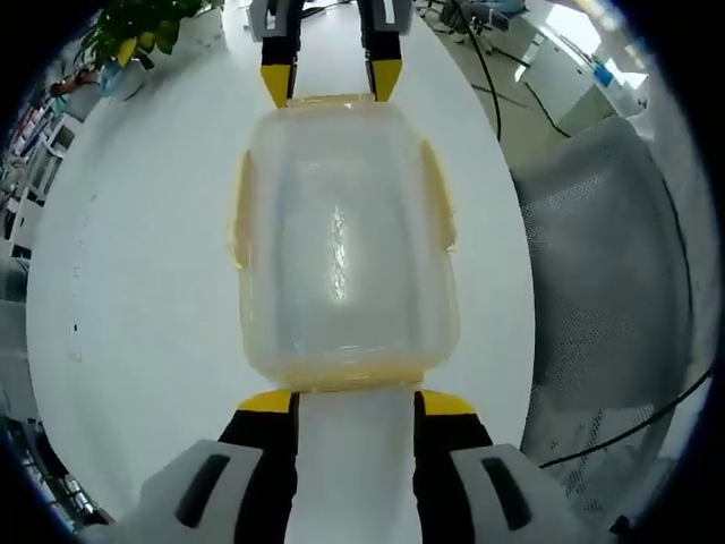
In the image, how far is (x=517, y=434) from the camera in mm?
170

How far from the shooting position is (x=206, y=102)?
0.219 metres

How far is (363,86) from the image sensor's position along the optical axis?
228mm

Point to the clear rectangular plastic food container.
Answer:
(342, 232)

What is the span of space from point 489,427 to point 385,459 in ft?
0.336

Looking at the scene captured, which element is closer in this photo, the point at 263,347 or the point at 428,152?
the point at 263,347

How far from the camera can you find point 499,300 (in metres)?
0.191

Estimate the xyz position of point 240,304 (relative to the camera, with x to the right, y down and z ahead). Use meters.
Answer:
(-0.096, 0.019, 0.177)

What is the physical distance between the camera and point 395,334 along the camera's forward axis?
0.180 metres

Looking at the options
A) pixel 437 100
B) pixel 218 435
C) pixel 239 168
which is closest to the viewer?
pixel 218 435

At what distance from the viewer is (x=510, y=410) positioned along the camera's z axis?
0.571ft

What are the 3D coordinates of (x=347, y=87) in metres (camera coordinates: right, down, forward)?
(-0.015, -0.239, 0.226)

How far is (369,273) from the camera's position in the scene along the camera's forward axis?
0.187 metres

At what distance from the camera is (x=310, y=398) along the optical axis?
16.8cm

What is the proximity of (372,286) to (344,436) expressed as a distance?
12.6 centimetres

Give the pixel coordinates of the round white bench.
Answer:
(125,261)

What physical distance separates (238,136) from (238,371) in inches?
9.44

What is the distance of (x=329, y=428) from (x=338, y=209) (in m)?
0.181

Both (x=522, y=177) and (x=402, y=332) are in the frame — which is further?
(x=522, y=177)
